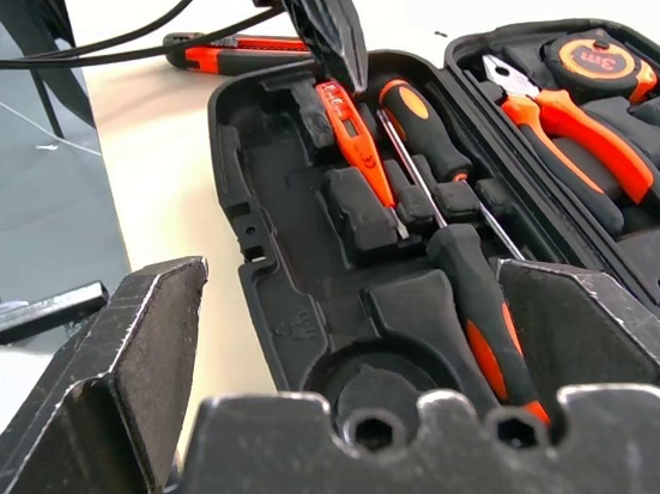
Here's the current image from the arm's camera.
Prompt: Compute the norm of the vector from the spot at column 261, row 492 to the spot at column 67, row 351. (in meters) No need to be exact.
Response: 0.04

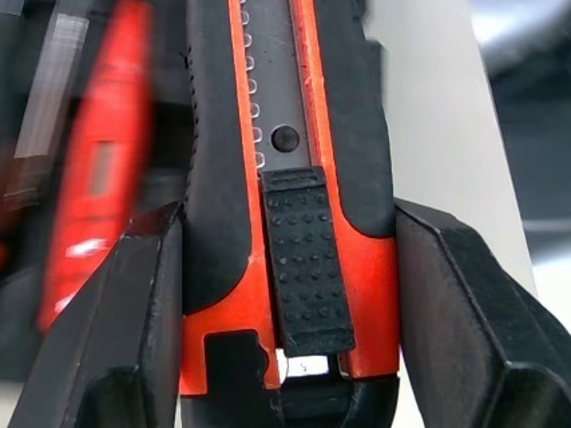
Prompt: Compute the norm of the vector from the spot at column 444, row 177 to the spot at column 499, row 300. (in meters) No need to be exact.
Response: 0.11

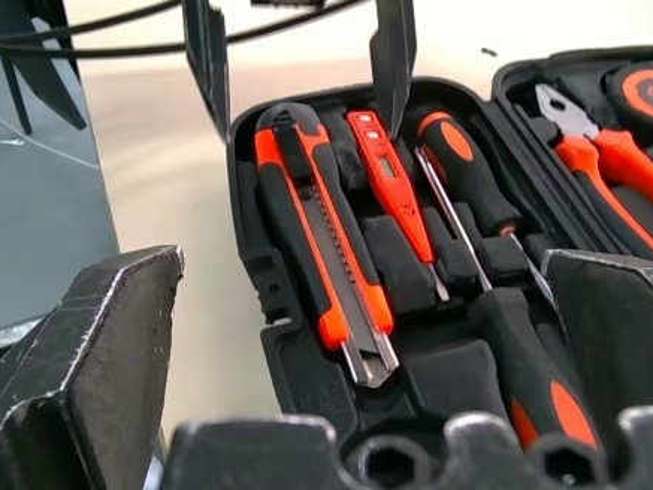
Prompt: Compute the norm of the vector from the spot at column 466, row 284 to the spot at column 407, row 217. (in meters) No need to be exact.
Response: 0.04

